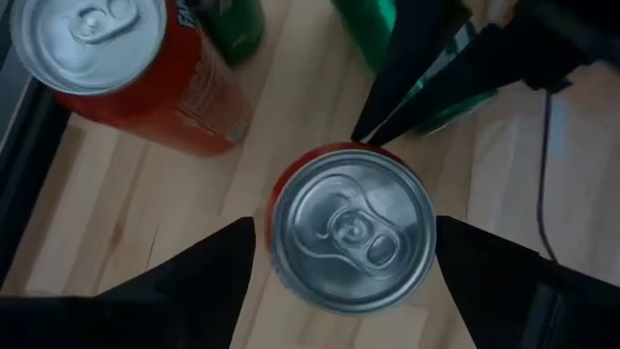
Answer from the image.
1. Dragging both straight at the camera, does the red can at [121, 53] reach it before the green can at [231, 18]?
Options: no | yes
yes
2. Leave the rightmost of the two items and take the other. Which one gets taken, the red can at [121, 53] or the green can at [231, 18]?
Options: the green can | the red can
the red can
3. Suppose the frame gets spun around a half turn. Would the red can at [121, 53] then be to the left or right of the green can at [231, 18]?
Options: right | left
right
